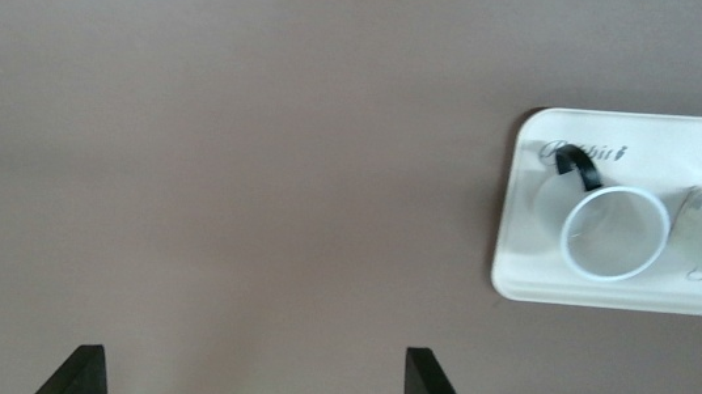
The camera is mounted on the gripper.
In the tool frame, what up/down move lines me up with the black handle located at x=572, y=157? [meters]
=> The TCP, moving up or down in the gripper's own frame to center on the black handle located at x=572, y=157, needs to go 0.058 m up.
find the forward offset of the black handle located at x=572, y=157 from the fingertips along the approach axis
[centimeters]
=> The black handle located at x=572, y=157 lies ahead of the gripper tips, along the gripper axis, by 31.5 cm.
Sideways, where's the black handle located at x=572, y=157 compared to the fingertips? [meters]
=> With respect to the gripper tips, the lateral displacement of the black handle located at x=572, y=157 is 0.277 m to the right.
